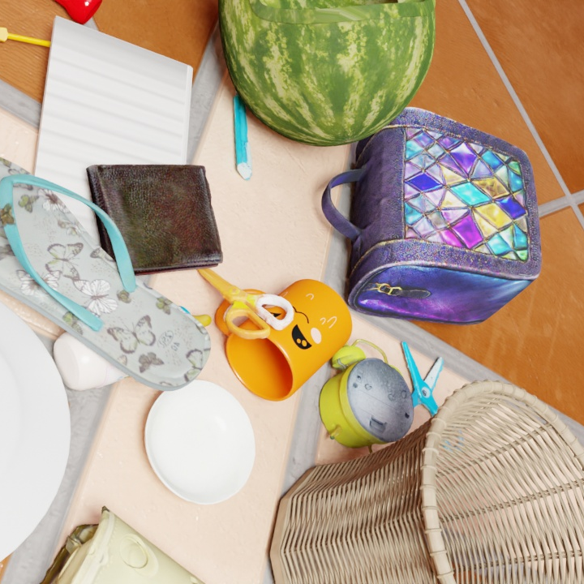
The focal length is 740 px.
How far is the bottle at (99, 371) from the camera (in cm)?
62.1
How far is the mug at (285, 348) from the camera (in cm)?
69.6
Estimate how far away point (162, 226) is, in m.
0.657
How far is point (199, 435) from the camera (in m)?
0.613
